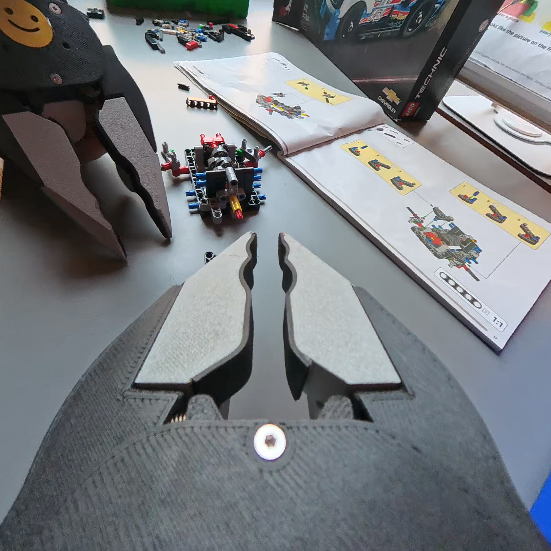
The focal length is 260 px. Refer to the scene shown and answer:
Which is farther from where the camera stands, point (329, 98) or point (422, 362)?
point (329, 98)

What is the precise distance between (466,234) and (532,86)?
237 millimetres

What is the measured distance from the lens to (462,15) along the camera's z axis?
0.29 m

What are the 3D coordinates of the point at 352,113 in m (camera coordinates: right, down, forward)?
(0.103, -0.220, 0.344)

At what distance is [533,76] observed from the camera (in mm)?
320

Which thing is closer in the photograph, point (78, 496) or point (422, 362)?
point (78, 496)

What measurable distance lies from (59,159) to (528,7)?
550mm

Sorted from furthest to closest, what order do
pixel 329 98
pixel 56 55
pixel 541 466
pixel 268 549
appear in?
pixel 329 98
pixel 541 466
pixel 56 55
pixel 268 549

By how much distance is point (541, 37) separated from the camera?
0.31m

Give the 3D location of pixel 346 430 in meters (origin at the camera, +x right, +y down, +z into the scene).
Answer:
(0.014, 0.030, 0.054)

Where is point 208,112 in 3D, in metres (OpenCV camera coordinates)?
(-0.085, -0.210, 0.323)

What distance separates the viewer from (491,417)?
0.595 ft

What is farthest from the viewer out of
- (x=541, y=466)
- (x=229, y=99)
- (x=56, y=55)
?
(x=229, y=99)

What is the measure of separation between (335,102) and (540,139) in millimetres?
337

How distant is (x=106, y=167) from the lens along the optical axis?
244 millimetres

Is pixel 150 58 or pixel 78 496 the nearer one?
pixel 78 496

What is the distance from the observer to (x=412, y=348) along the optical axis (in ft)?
0.25

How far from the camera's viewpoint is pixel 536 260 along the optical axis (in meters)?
0.26

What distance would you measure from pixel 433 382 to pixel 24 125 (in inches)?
9.07

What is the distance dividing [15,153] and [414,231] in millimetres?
309

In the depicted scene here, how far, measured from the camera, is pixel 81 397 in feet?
0.20

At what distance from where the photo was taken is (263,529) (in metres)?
0.04

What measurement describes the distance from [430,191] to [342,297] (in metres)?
0.28
